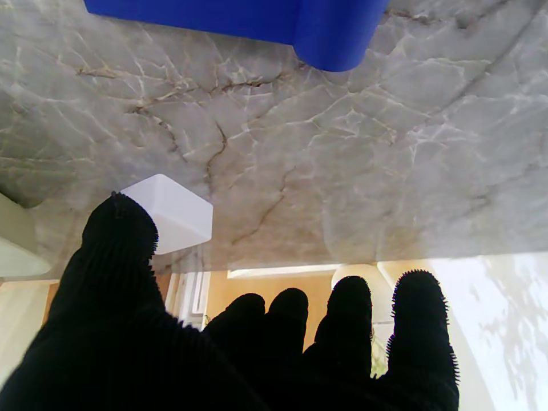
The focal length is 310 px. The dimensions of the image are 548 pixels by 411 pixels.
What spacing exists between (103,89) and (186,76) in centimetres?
4.1

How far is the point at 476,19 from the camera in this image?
13.1cm

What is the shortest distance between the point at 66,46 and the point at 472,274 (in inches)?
17.32

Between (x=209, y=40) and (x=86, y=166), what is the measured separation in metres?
0.124

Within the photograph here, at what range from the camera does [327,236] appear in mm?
321

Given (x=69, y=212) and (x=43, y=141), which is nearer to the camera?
(x=43, y=141)

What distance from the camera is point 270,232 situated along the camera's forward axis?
0.301 m

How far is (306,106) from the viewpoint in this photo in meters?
0.165

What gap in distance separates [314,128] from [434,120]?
2.65 inches

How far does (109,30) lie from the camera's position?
0.122 m

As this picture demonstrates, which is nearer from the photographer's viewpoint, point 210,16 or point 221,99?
point 210,16

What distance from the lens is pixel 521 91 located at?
0.166 metres

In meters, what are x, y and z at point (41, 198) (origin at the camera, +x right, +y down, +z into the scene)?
(-0.174, -0.005, 0.224)

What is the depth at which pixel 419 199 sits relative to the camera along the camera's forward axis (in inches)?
10.34

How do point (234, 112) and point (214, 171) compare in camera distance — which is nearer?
point (234, 112)

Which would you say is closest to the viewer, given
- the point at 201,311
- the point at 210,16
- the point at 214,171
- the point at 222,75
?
the point at 210,16

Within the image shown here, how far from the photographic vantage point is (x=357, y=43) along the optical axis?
0.109 m

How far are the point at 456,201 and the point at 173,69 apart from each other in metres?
0.243

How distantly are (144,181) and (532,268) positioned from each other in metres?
0.441

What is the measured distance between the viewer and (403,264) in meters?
0.399

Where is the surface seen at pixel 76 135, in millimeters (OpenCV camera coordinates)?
(-112, -40, 170)

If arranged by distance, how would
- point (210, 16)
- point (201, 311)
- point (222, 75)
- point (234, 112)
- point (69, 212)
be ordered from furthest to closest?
1. point (201, 311)
2. point (69, 212)
3. point (234, 112)
4. point (222, 75)
5. point (210, 16)

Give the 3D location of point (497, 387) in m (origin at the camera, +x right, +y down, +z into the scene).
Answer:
(0.213, 0.173, 0.304)
